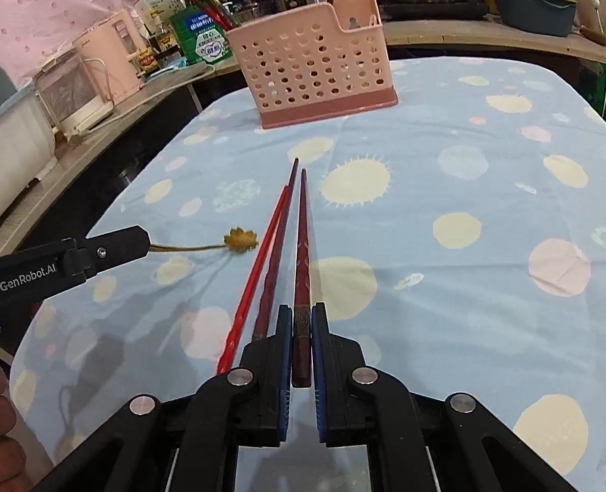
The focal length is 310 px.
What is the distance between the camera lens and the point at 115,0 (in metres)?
0.716

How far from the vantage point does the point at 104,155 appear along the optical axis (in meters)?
0.615

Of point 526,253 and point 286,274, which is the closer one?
point 526,253

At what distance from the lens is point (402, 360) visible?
157 millimetres

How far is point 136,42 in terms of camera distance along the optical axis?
0.630 m

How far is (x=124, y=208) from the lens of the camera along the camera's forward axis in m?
0.379

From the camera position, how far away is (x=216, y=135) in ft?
1.469

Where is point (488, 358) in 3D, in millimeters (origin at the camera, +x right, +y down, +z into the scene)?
(98, 60, 139)

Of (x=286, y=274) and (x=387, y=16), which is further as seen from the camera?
(x=387, y=16)

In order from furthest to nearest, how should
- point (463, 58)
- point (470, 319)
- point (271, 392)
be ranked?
point (463, 58) > point (470, 319) > point (271, 392)

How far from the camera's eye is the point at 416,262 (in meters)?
0.196

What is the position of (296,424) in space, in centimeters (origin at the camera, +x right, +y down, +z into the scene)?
(-0.3, 9.5, 14.8)

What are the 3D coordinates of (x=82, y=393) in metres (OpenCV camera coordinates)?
(-0.182, 0.123, 0.193)

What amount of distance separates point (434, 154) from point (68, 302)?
411mm

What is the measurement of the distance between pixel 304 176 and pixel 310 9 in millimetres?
195

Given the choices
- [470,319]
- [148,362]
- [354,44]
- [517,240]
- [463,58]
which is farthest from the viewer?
[463,58]

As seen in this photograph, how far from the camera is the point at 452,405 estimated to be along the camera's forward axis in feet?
0.203

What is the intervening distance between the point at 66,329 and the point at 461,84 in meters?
0.570

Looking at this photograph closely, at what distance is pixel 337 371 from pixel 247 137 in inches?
14.89

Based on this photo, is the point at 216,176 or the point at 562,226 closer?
the point at 562,226

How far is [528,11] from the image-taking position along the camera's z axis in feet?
1.357

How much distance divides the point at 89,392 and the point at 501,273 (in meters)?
0.315

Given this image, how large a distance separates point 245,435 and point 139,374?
0.579 feet
